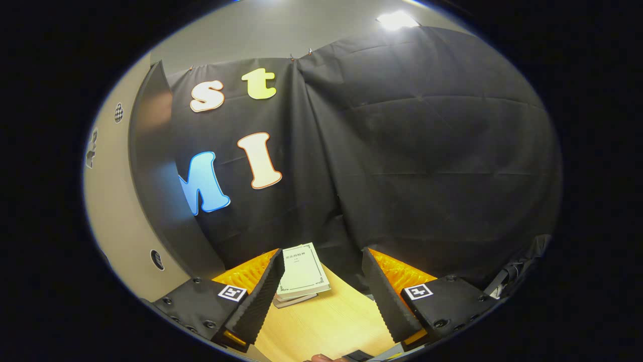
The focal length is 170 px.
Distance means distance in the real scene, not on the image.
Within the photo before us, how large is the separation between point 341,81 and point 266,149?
21.04 inches

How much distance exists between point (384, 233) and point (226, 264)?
74.4 centimetres

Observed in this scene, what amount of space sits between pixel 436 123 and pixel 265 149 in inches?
29.39

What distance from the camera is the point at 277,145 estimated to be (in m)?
0.74

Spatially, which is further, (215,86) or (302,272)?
(215,86)

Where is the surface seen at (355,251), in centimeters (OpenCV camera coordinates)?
(18.0, 40.9, 79.8)

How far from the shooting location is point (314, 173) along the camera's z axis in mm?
760

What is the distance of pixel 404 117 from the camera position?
0.52m

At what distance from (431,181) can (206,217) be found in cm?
92.0

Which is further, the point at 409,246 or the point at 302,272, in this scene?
the point at 409,246

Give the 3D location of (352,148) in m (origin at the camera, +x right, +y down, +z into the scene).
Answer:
(0.134, -0.185, 0.682)

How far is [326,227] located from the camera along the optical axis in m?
0.79

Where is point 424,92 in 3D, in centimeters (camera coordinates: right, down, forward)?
(40.2, -41.4, 43.7)

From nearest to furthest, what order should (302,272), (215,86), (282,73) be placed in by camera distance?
(302,272), (215,86), (282,73)

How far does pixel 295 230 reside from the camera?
2.559 ft

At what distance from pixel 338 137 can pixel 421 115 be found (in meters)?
0.38

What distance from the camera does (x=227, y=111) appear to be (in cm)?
59.8

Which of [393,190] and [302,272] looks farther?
[393,190]

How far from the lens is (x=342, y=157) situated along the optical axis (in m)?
0.70

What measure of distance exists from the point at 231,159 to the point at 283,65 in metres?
0.78

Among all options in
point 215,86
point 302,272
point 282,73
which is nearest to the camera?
point 302,272

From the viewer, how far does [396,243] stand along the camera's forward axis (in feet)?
2.13

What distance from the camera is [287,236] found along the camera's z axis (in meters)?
0.75
